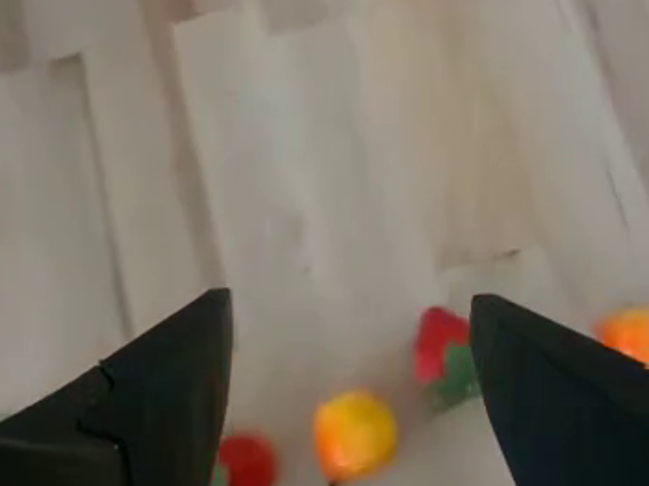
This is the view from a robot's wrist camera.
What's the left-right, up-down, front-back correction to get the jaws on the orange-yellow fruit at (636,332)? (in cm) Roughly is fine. 11 right, 6 down, 9 forward
